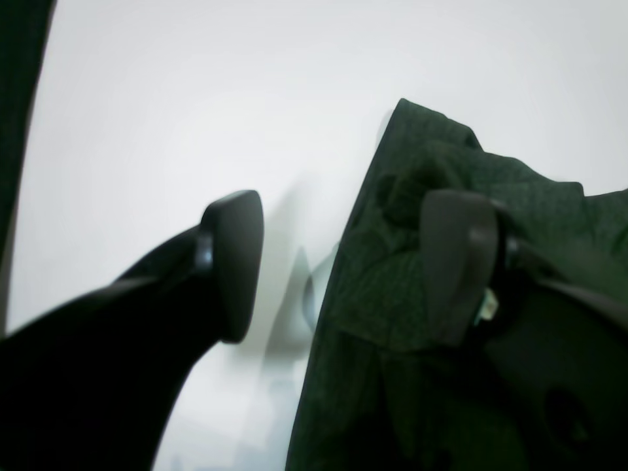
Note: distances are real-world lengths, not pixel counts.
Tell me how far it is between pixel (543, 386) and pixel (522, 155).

0.127 metres

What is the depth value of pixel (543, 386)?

0.065 metres

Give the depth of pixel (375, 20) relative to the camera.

0.162 metres

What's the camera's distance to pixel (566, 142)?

0.159 metres

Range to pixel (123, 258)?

0.156 metres

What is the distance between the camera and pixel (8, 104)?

0.158 metres

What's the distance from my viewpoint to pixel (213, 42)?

0.161 metres

